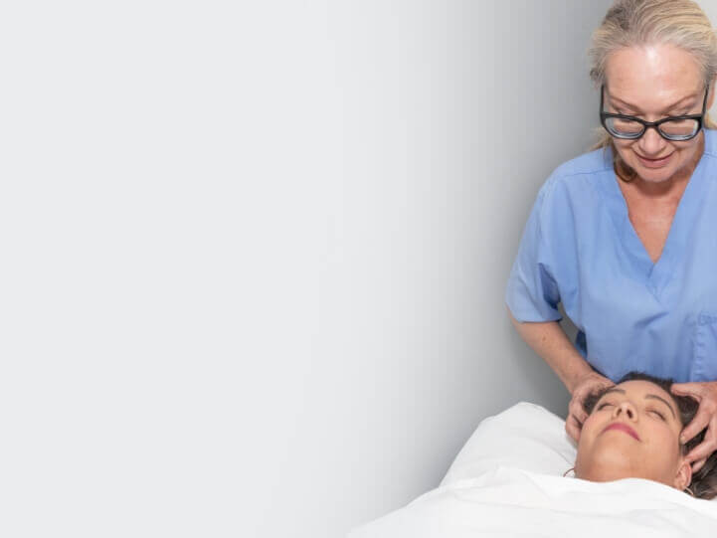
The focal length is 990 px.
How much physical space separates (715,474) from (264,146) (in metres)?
0.95

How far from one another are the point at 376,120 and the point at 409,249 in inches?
9.1

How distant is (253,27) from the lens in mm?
1103

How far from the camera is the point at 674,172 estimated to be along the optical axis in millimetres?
1603

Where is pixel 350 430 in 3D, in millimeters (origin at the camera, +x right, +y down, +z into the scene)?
(-11, 226, 1389)

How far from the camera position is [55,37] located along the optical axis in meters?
0.87

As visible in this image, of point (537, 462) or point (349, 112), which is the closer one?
point (349, 112)

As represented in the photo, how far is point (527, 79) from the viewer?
74.6 inches

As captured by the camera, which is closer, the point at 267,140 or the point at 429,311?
the point at 267,140

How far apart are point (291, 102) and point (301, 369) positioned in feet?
1.08

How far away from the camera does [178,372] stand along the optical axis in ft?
3.40

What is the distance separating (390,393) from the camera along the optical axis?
1.51 metres

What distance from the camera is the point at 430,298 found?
5.27ft

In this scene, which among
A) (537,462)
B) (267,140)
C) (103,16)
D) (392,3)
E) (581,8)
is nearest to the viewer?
(103,16)

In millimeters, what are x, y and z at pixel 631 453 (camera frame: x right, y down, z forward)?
(421, 285, 1493)

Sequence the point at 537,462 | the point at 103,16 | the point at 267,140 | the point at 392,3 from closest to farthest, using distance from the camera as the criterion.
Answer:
the point at 103,16
the point at 267,140
the point at 392,3
the point at 537,462

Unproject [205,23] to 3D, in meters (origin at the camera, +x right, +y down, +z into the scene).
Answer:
(-0.16, -0.25, 1.04)

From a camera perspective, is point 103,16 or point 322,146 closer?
point 103,16

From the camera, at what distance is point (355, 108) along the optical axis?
1320mm

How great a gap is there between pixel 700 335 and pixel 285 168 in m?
0.87

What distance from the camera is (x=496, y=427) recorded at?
1.80m

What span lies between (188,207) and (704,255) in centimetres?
96

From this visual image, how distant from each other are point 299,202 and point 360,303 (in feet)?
0.71
